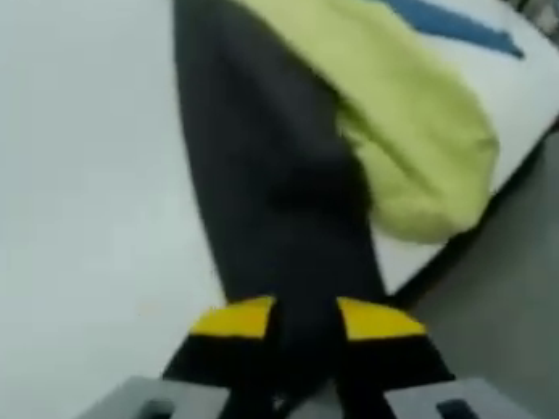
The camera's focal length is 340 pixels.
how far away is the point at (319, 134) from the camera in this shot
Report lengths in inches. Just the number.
8.4
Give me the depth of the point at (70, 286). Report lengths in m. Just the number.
0.155
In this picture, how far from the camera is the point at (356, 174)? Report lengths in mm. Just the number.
206
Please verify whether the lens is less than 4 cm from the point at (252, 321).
No
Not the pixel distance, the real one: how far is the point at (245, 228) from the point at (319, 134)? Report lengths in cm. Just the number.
7.6
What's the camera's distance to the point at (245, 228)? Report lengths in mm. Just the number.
192
